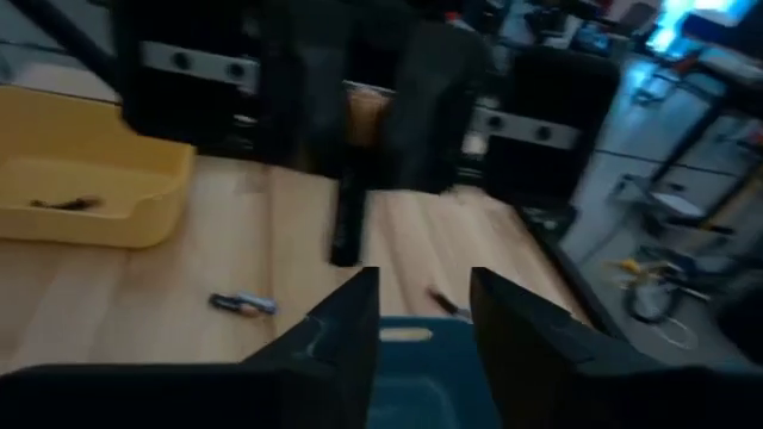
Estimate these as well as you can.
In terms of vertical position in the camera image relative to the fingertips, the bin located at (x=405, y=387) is further down.
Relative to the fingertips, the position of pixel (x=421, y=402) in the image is lower.
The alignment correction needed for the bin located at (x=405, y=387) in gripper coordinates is 0.8 centimetres right and 20.9 centimetres down.
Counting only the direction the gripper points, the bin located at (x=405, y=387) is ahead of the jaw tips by 17.4 centimetres.
